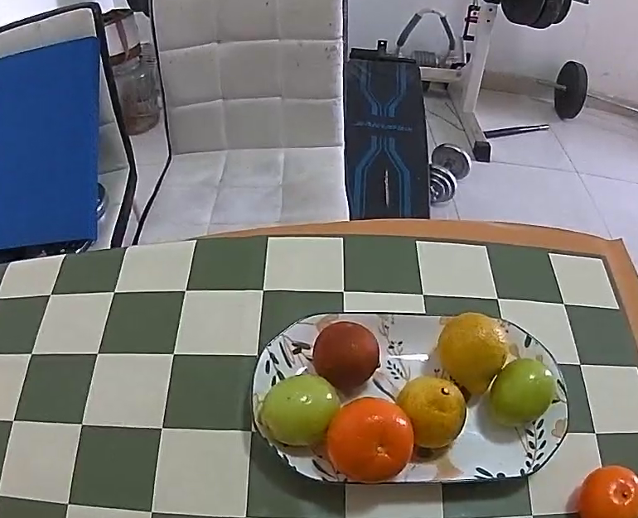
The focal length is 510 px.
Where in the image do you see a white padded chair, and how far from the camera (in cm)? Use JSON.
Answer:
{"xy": [252, 99], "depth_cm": 110.1}

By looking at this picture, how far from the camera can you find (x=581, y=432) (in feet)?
1.353

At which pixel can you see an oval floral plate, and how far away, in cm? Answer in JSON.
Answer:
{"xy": [521, 463], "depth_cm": 37.2}

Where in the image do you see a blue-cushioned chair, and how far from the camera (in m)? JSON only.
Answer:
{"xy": [36, 153], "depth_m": 0.924}

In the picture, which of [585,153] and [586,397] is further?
[585,153]

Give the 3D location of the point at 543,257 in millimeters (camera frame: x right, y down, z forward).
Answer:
(259, -12, 555)

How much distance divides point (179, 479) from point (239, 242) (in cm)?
26.7

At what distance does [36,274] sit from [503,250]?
54.1 centimetres

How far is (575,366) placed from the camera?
46.0cm

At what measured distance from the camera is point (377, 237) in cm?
56.5

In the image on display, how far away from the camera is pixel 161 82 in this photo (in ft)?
3.451

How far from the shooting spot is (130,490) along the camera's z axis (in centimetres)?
37.4

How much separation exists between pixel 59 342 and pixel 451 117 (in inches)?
78.18

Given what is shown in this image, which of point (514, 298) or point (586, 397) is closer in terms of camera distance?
point (586, 397)

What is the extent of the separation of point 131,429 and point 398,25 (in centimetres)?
208.8

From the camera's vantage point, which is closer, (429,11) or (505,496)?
(505,496)

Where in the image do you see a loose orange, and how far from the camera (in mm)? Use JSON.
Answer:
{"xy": [612, 502], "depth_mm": 327}

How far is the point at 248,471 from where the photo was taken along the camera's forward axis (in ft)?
1.273

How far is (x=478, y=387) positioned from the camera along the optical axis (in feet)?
1.335

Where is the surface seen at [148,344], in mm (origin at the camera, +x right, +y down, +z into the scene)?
(-165, 78, 470)

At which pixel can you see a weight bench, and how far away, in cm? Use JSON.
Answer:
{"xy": [384, 145], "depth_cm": 164.2}

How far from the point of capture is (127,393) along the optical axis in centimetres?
43.5
